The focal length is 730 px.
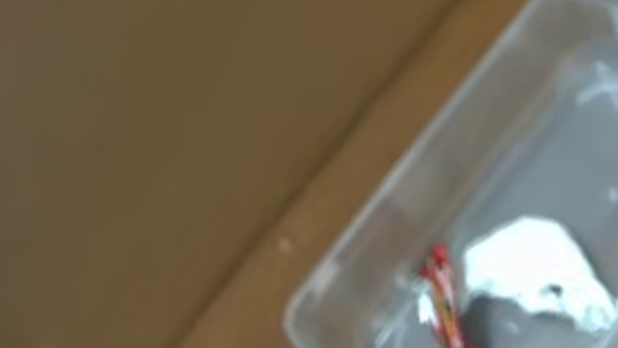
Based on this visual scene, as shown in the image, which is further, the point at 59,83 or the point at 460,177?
the point at 460,177

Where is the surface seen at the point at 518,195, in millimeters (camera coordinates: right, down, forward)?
(163, 17, 544)

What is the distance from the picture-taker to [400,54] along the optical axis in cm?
67.4

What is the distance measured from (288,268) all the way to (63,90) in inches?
9.88

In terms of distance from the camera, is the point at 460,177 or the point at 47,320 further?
the point at 47,320

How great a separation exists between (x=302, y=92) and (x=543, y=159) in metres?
0.213

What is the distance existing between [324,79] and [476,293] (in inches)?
9.40

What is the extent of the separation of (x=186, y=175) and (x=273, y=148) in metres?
0.082

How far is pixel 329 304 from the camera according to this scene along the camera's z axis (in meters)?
0.507

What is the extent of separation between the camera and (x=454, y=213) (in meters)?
0.562

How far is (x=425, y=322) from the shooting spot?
54.7 centimetres

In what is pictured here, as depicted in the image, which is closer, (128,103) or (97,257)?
(128,103)

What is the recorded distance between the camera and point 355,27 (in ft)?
2.058

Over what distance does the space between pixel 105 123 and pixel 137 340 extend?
220mm

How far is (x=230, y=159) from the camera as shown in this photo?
24.58 inches

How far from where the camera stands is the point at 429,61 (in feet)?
2.174

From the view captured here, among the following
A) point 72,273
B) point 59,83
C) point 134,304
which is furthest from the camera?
point 134,304

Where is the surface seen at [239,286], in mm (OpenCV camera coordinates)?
(-61, 103, 683)

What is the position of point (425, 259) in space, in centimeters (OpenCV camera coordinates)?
(9.1, 6.6, 55.3)

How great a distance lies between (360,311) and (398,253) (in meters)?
0.052

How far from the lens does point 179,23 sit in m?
0.534

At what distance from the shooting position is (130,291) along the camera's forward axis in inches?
24.92

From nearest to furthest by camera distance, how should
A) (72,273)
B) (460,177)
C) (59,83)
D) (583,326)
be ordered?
1. (583,326)
2. (59,83)
3. (460,177)
4. (72,273)
